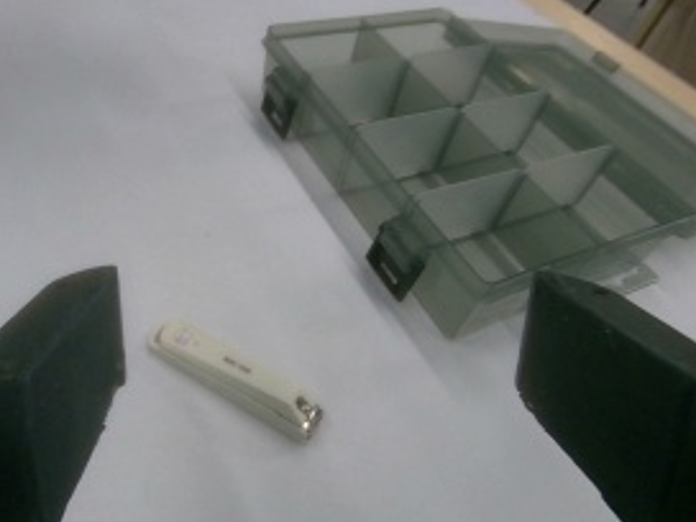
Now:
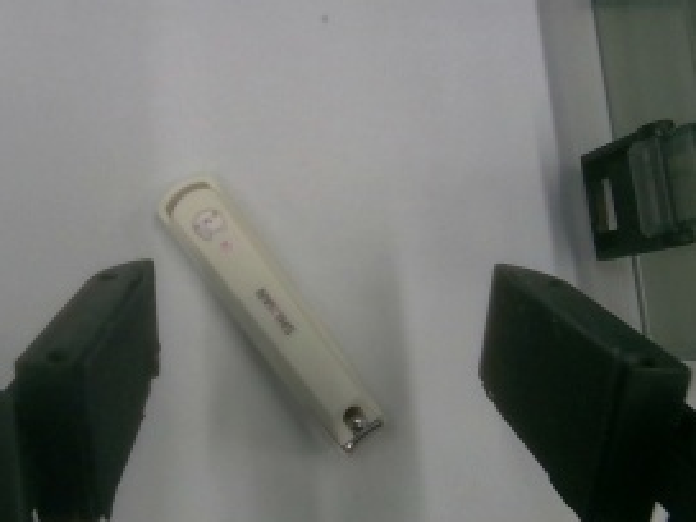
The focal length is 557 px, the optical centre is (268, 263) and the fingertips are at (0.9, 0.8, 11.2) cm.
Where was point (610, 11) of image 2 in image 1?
[349, 196]
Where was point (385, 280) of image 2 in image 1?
[292, 345]
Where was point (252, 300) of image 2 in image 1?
[220, 363]
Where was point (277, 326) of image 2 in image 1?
[240, 371]
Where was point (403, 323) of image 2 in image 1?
[311, 363]
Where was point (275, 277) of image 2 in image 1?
[231, 351]
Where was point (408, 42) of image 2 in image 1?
[255, 232]
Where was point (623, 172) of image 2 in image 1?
[384, 253]
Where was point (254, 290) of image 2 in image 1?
[221, 358]
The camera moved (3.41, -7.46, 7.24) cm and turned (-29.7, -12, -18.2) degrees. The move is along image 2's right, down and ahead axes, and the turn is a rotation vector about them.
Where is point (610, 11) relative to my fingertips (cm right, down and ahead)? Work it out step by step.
Match in image 1: (349, 196)
Lens distortion: small
With the camera's turn undone = (349, 196) rotated by (29.7, 12, 18.2) degrees = (586, -98)
Shift in y = -98 - 11 = -109 px
Pixels from centre = -98 - 263 = -361 px
Depth = (focal length × move down - pixels from centre × move ahead) / shift = (557 × (-7.46) - (-361) × 7.24) / (-109) = (-4155.22 - (-2613.64)) / (-109) = -1541.58 / (-109) = 14.1 cm
Right of the camera = (x - centre x) × depth / focal length = (610 - 268) × 14.1 / 557 = 8.7 cm
Down from the camera = (y - centre y) × depth / focal length = (11 - 263) × 14.1 / 557 = -6.4 cm
Offset = (right, down, depth) - fingertips = (8.7, -6.4, 14.1) - (0.9, 0.8, 11.2) = (7.8, -7.2, 2.9) cm
Between the fingers? no
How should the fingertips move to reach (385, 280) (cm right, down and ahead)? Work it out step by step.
Match in image 1: (292, 345)
Lens distortion: small
With the camera's turn undone = (292, 345) rotated by (29.7, 12, 18.2) degrees = (437, 72)
Shift in y = 72 - 280 = -208 px
Pixels from centre = 72 - 263 = -191 px
Depth = (focal length × move down - pixels from centre × move ahead) / shift = (557 × (-7.46) - (-191) × 7.24) / (-208) = (-4155.22 - (-1382.84)) / (-208) = -2772.38 / (-208) = 13.3 cm
Right of the camera = (x - centre x) × depth / focal length = (385 - 268) × 13.3 / 557 = 2.8 cm
Down from the camera = (y - centre y) × depth / focal length = (280 - 263) × 13.3 / 557 = 0.4 cm
Offset = (right, down, depth) - fingertips = (2.8, 0.4, 13.3) - (0.9, 0.8, 11.2) = (1.9, -0.4, 2.1) cm
Between the fingers? no
